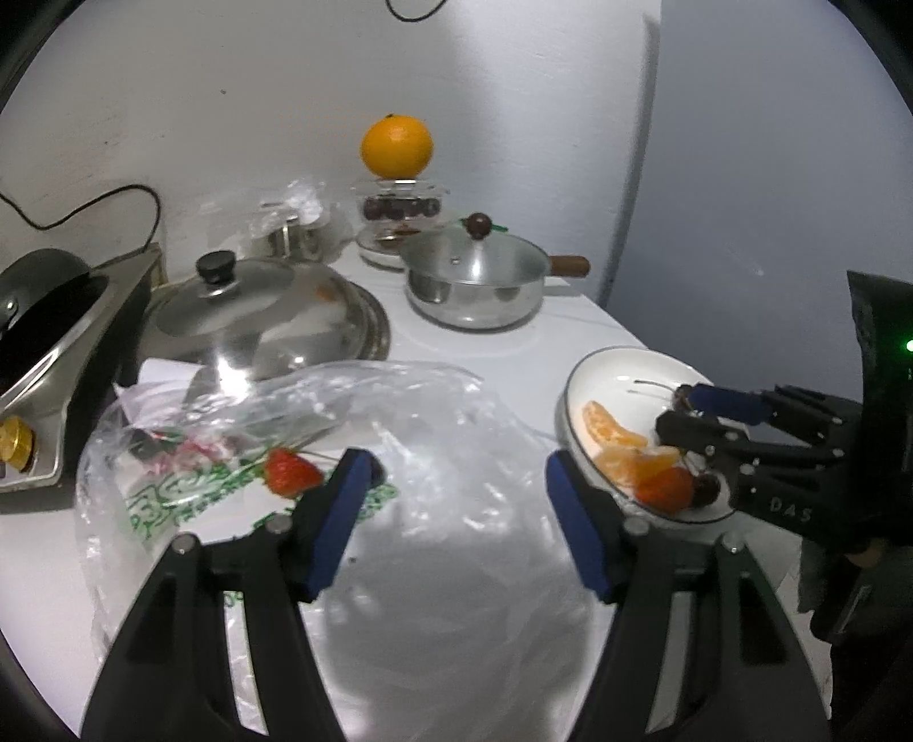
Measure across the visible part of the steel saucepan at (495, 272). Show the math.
Actual size ≈ 12.4 cm
Endpoints: (475, 213), (514, 324)
Size in pixels = sqrt((514 - 475)^2 + (324 - 213)^2) = 118 px
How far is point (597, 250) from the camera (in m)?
0.80
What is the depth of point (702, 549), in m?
0.06
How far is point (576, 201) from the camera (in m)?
0.68
